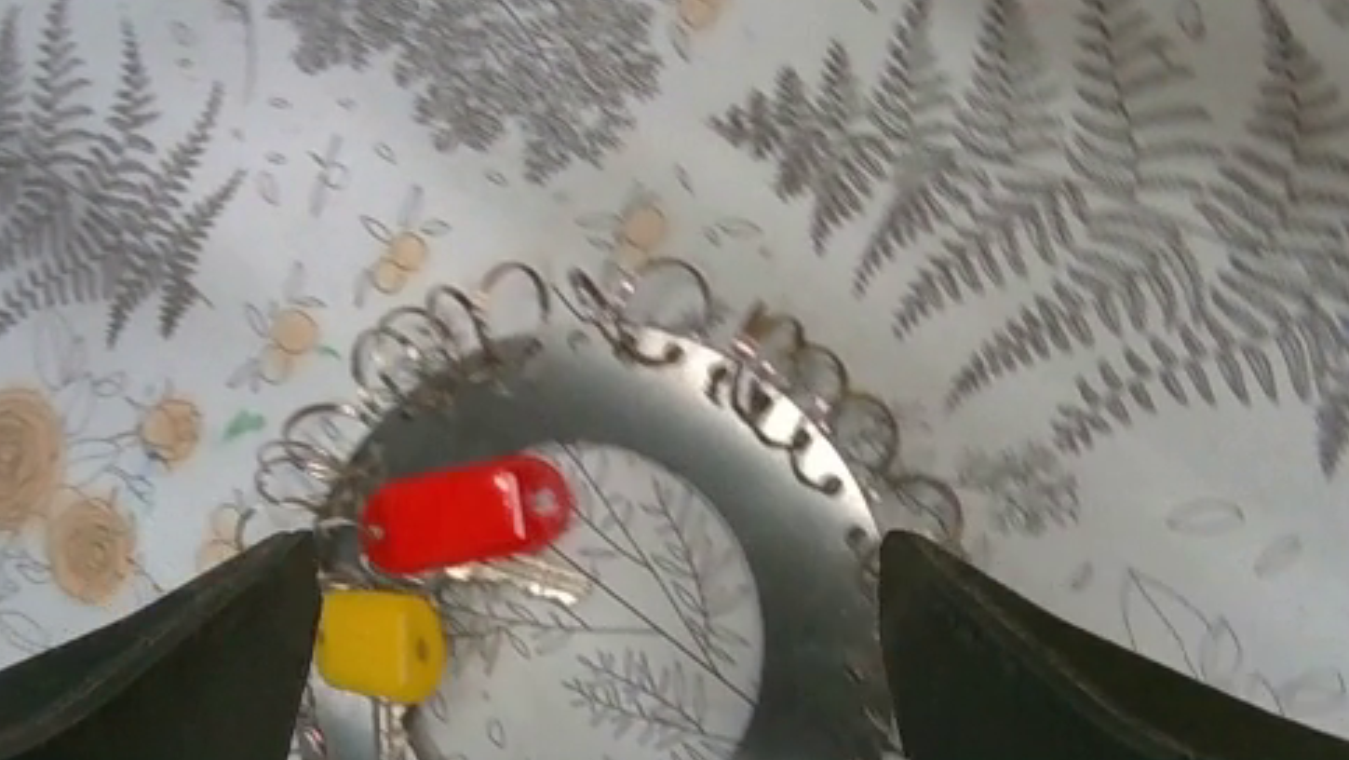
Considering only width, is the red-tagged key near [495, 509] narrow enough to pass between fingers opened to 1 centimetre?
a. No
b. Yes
a
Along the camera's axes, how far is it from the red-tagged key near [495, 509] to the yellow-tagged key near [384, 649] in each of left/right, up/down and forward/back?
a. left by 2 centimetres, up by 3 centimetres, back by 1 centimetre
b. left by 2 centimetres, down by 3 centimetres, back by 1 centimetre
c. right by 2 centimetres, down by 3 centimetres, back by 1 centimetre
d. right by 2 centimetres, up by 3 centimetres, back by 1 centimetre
b
